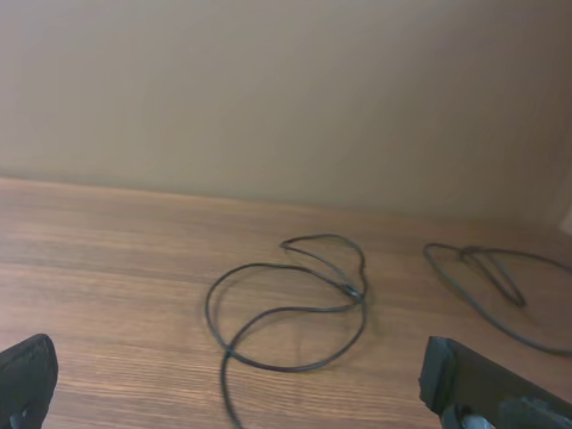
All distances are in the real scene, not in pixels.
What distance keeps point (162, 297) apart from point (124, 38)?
37.4cm

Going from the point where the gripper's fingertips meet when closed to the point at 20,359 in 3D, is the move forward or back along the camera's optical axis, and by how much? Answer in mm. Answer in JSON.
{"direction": "back", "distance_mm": 20}

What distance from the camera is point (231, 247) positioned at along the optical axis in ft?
1.617

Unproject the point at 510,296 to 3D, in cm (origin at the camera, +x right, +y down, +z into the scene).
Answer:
(26.4, 9.6, 48.4)

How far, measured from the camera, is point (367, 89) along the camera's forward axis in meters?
0.581

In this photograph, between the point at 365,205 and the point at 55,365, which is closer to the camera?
the point at 55,365

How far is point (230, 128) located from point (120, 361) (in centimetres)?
38.5

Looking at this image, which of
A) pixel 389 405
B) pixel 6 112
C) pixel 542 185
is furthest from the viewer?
pixel 542 185

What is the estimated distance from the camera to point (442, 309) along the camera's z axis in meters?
0.441

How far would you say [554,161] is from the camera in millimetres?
653

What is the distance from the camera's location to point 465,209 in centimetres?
68.2

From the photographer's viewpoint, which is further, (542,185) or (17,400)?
(542,185)

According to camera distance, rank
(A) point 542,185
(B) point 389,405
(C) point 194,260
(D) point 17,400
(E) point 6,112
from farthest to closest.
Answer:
(A) point 542,185 → (E) point 6,112 → (C) point 194,260 → (B) point 389,405 → (D) point 17,400

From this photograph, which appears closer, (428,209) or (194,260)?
(194,260)

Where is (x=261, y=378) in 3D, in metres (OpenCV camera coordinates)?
(-0.021, 0.134, 0.315)

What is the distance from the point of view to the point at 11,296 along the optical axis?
35.0 cm

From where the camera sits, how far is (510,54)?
574 millimetres

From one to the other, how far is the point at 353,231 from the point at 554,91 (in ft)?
1.175

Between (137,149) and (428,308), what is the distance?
0.467 m

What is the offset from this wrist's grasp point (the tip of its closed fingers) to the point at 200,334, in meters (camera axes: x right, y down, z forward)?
(-0.068, 0.075, 0.254)

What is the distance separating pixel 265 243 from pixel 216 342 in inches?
7.43

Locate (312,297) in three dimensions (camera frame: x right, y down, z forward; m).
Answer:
(0.028, 0.090, 0.424)

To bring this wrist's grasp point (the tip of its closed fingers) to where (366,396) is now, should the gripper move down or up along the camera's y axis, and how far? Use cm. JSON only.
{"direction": "down", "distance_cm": 11.1}

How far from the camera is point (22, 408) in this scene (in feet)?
0.246

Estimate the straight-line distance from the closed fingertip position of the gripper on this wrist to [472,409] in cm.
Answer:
5.0

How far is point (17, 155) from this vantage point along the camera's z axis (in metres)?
0.582

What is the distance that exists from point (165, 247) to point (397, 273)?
290 millimetres
